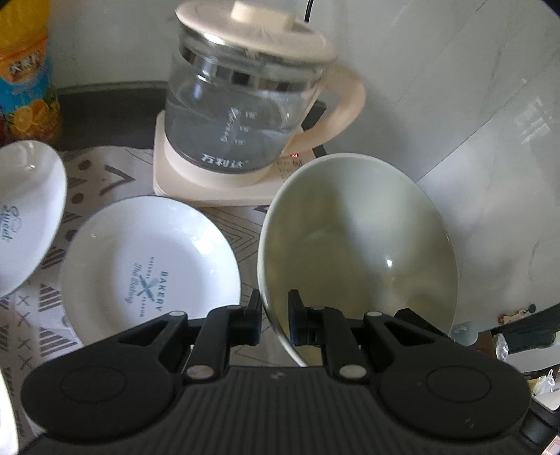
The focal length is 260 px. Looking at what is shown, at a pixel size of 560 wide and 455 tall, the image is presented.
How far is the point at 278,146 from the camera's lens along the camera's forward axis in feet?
0.837

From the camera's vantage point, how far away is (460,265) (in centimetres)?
68.7

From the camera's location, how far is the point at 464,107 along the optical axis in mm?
474

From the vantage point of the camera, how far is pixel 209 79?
0.171 m

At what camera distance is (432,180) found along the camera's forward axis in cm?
76.1

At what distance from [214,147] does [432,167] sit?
788 millimetres

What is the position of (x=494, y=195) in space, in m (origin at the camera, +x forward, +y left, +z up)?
(0.559, -0.638, 0.109)

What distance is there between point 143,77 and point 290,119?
0.762 feet

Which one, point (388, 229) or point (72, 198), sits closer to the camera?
point (388, 229)

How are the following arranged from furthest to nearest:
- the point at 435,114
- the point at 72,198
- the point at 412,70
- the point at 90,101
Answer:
1. the point at 435,114
2. the point at 412,70
3. the point at 90,101
4. the point at 72,198

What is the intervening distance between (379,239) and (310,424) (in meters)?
0.178

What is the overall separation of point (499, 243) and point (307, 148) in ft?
2.205

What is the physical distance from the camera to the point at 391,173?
6.81 inches

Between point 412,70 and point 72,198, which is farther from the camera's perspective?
point 412,70

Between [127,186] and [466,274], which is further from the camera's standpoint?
[466,274]

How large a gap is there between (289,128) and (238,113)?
0.218 feet

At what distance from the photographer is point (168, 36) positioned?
0.238m

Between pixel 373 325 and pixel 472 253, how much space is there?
0.803 m

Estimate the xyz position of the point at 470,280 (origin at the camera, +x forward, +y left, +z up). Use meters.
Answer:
(0.651, -0.614, -0.151)

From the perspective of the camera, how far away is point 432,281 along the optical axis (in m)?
0.174

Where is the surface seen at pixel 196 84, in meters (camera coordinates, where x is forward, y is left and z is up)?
(0.177, 0.063, 0.118)

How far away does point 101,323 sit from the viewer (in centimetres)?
19.1

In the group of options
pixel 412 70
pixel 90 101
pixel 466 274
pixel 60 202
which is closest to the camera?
pixel 60 202
